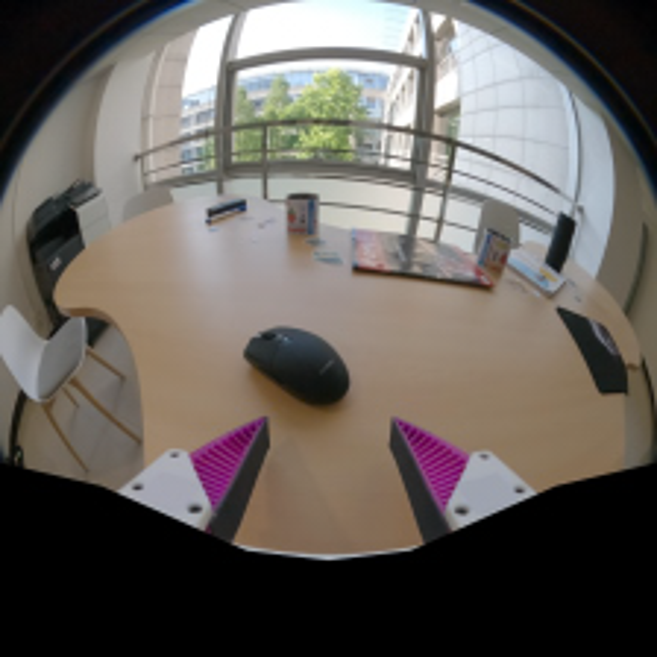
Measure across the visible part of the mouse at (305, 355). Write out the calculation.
Actual size ~ 5.4 cm
Edge pixels: (284, 385), (319, 337)
Apparent size = sqrt((319 - 284)**2 + (385 - 337)**2) = 59 px
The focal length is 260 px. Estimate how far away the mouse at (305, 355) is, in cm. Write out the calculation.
Distance = focal length * actual size / apparent size = 260 * 5.4 / 59 = 23.8 cm
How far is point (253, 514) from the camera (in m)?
0.144
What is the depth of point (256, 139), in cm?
145.3
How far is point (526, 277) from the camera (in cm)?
47.5
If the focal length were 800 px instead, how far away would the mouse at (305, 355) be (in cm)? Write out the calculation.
Distance = focal length * actual size / apparent size = 800 * 5.4 / 59 = 73.2 cm
